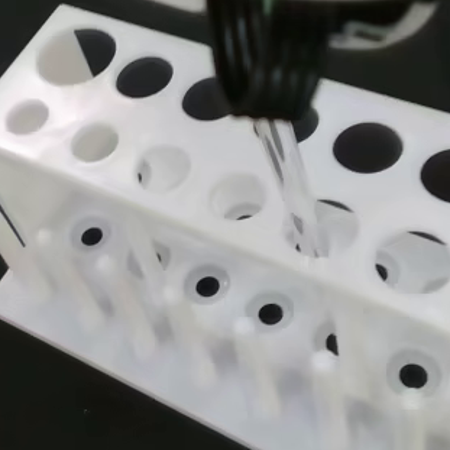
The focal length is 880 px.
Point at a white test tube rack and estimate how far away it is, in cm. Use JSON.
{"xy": [170, 226], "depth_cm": 28.5}
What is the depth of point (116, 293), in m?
0.315
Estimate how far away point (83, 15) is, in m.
0.347
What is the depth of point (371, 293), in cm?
25.1
